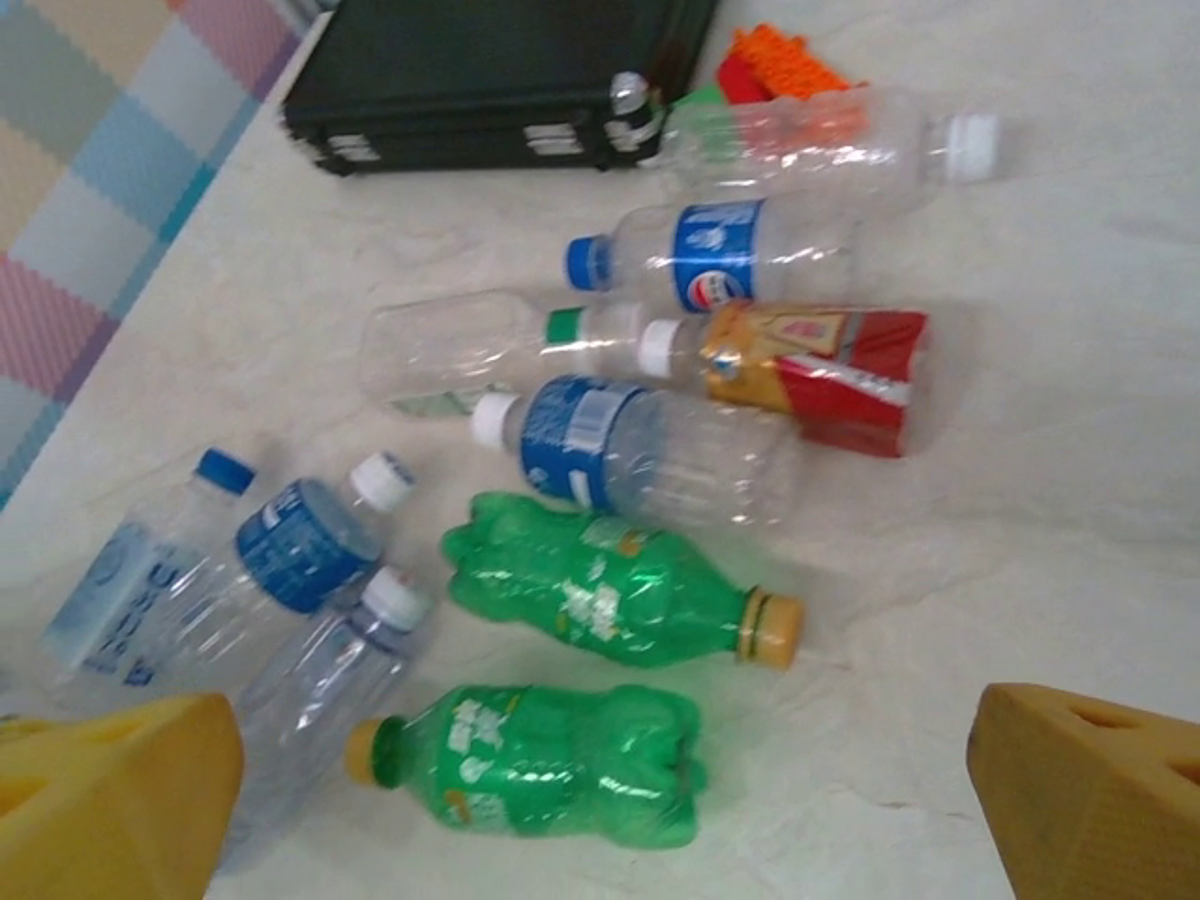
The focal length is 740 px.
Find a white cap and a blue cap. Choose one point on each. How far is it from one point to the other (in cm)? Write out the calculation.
White cap: at (972, 139), depth: about 33.9 cm
Blue cap: at (589, 254), depth: about 40.3 cm
Difference in the image plane: about 18.2 cm
Depth difference = 40.3 - 33.9 = 6.4 cm
Total distance = sqrt(difference in the image plane^2 + depth difference^2) = sqrt(18.2^2 + 6.4^2) = 19.3 cm
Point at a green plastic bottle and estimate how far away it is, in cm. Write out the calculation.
Location: (630, 595)
Edges: (444, 541), (798, 640)
Span in the image = sqrt((798 - 444)^2 + (640 - 541)^2) = 368 px
Actual span: about 16.1 cm
Distance from the camera = focal length * actual span / span in the image = 740 * 16.1 / 368 = 32.4 cm
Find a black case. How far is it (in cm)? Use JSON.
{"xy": [409, 83], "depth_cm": 48.6}
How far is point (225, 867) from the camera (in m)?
0.379
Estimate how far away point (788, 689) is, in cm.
31.6
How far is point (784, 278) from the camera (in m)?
0.346
